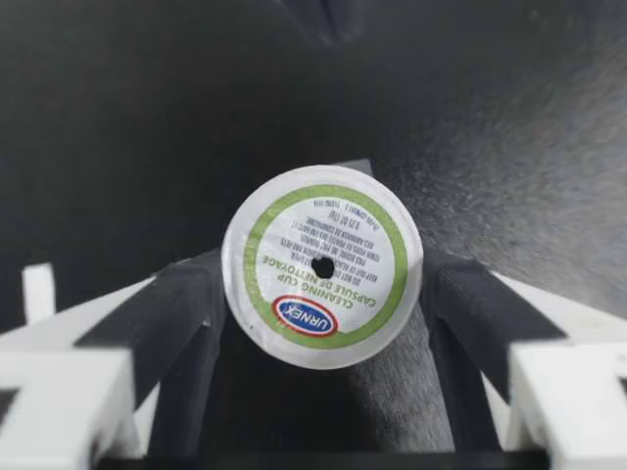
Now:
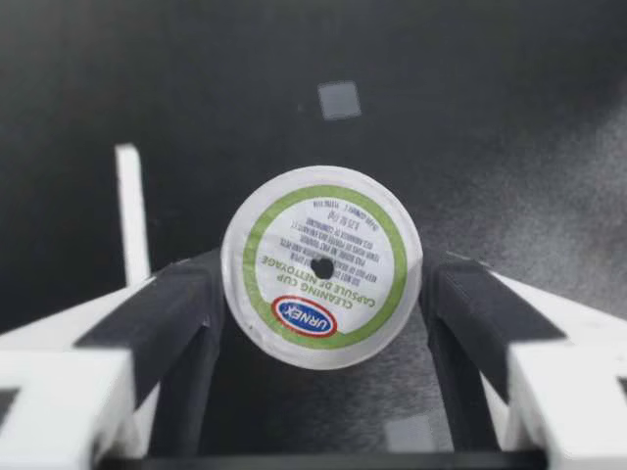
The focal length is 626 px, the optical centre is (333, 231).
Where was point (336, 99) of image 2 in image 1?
hidden
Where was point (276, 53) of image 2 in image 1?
[255, 118]
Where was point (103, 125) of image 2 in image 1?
[2, 236]
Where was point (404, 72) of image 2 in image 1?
[441, 146]
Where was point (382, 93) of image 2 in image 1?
[410, 179]
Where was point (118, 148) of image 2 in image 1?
[24, 271]
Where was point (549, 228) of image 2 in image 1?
out of view
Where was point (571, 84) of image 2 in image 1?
out of view
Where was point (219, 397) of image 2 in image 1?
out of view
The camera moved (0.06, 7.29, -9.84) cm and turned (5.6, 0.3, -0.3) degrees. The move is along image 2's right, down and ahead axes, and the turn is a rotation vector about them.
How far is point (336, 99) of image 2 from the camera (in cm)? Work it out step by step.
In image 1: hidden, so can't triangulate
Estimated depth ≈ 31.3 cm
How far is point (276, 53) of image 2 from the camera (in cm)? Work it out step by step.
In image 1: (255, 118)
Lens distortion: small
With the camera's turn undone = (255, 118) rotated by (-5.6, -0.3, 0.3) degrees = (253, 180)
Disparity in y = 180 - 53 = 127 px
Pixels from centre = 180 - 231 = -51 px
Depth = (focal length * move down - pixels from centre * move ahead) / disparity = (626 * 7.29 - (-51) * (-9.84)) / 127 = (4563.54 - 501.84) / 127 = 4061.7 / 127 = 32.0 cm
